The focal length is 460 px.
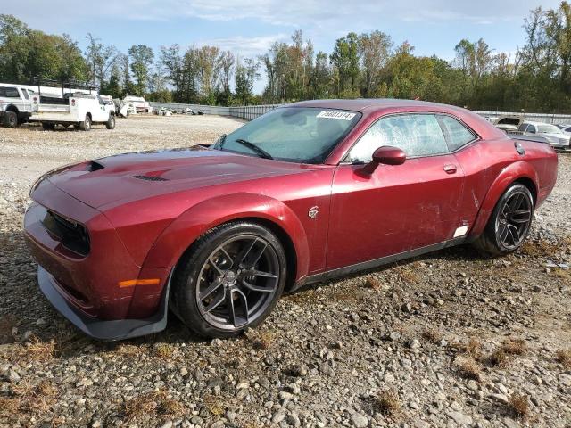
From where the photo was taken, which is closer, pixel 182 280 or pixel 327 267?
pixel 182 280

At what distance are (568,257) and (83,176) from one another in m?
4.59

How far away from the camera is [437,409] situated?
2.30 metres

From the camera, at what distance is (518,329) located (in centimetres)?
319

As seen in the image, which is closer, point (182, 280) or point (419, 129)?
point (182, 280)

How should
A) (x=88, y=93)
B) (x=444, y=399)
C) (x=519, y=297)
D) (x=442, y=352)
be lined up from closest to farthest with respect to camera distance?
(x=444, y=399) < (x=442, y=352) < (x=519, y=297) < (x=88, y=93)

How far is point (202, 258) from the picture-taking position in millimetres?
2557

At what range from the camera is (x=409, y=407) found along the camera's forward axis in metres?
2.29

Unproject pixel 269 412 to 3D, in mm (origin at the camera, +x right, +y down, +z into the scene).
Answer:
(-76, 961, 2213)

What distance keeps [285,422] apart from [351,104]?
2.56 m

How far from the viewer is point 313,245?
3045 millimetres

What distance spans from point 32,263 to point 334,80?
224 ft

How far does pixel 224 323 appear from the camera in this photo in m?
2.79

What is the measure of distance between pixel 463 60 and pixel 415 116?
236ft

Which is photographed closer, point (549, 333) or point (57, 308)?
point (57, 308)

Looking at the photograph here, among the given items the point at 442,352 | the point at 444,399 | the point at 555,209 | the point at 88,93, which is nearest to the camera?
the point at 444,399

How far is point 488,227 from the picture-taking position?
4.32 metres

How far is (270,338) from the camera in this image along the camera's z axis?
112 inches

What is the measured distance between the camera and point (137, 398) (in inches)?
87.8

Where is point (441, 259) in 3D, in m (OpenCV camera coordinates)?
(1.52, 0.45, 4.47)

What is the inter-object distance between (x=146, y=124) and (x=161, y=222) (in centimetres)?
2852

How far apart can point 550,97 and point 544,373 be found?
57686 mm

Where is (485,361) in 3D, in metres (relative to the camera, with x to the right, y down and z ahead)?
(1.20, 0.88, 2.73)
